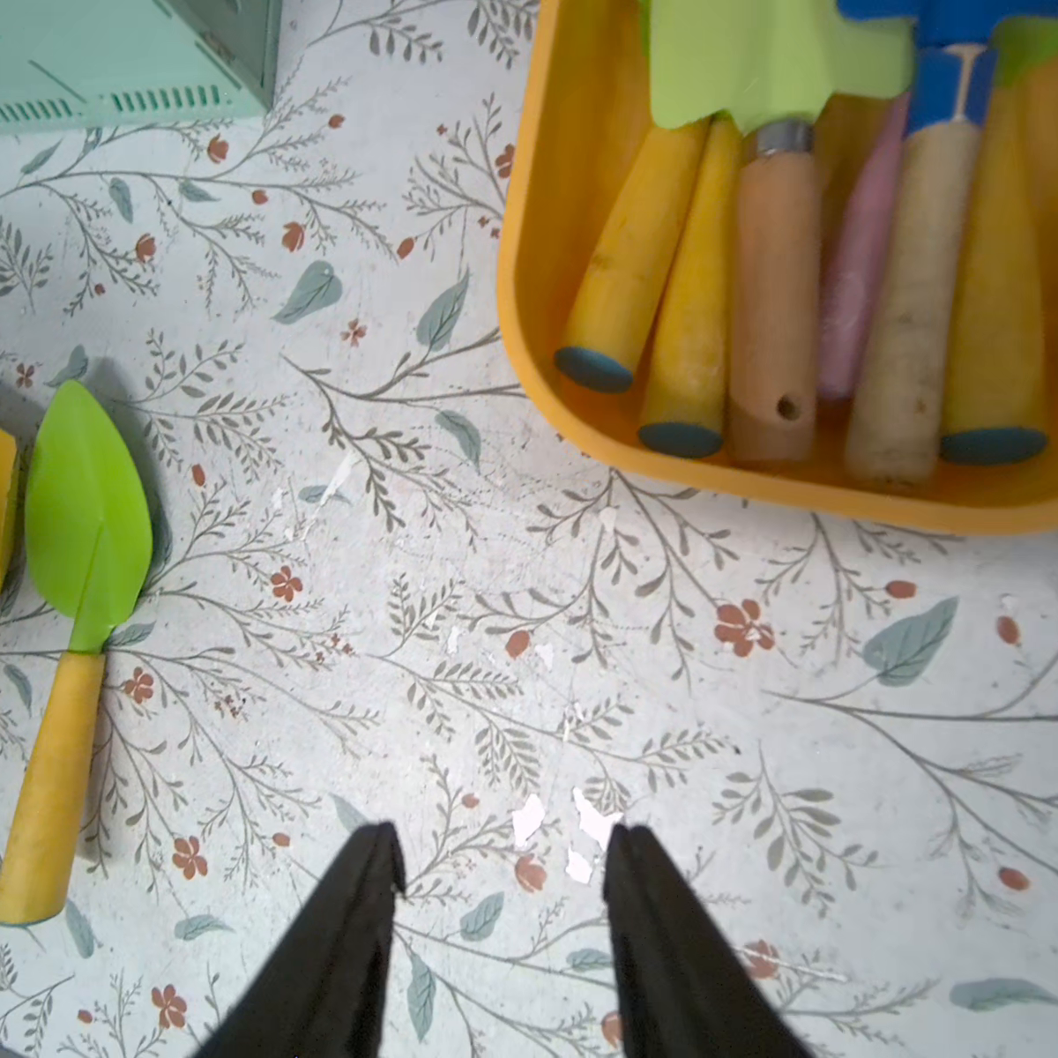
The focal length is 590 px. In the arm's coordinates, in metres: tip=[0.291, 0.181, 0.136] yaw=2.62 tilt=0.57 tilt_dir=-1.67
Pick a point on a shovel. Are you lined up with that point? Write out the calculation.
Shovel: at (88, 516)
Where the gripper would land: (598, 685)
Offset right in the picture ≈ -0.227 m
Offset up in the picture ≈ 0.059 m
Picture right, in the arm's axes = (cos(yaw), sin(yaw)) = (cos(2.62), sin(2.62)) = (-0.867, 0.498)
Picture up, in the arm's axes = (-sin(yaw), cos(yaw)) = (-0.498, -0.867)
Move = offset right × picture right + offset up × picture up = -0.227 × (-0.867, 0.498) + 0.059 × (-0.498, -0.867) = (0.167, -0.164) m
New position = tip + move = (0.291, 0.181) + (0.167, -0.164) = (0.458, 0.017) m
Length of the move = √(0.167² + (-0.164)²) = 0.234 m
Lined up (within 0.02 m)? 0.234 ≥ 0.02, so no
